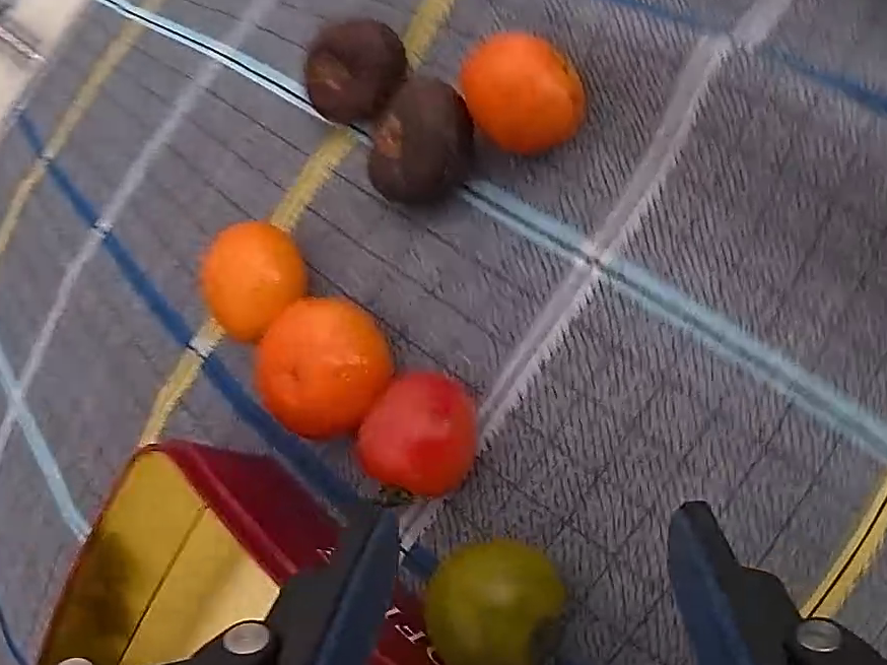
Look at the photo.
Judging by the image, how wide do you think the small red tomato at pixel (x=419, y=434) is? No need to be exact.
3 cm

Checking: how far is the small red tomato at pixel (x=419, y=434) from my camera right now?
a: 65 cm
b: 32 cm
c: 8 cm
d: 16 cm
d

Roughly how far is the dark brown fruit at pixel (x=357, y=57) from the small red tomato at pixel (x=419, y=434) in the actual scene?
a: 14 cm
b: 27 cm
a

